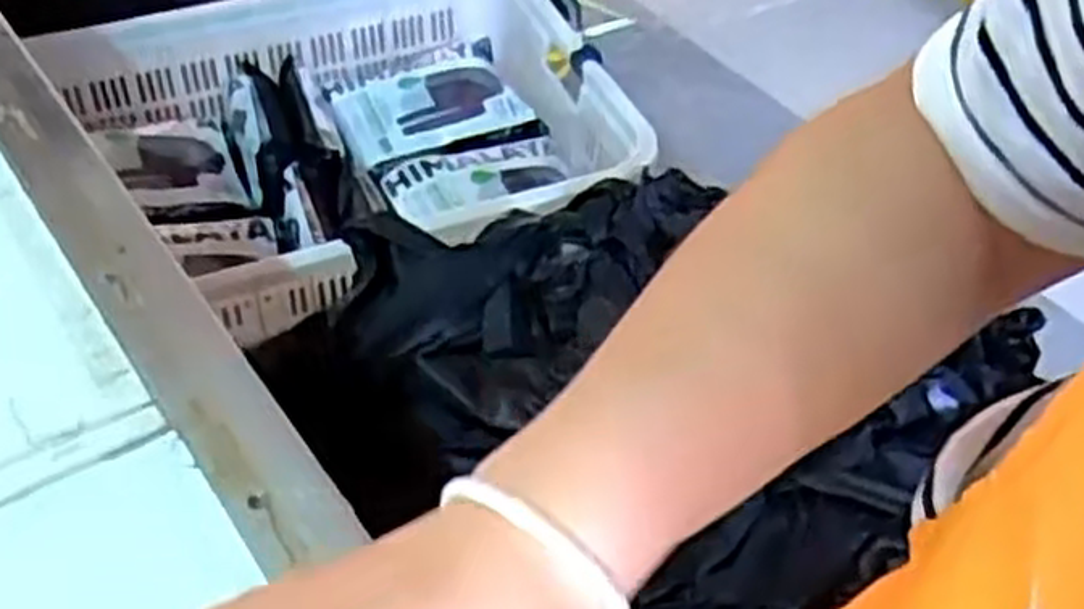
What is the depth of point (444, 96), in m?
1.70
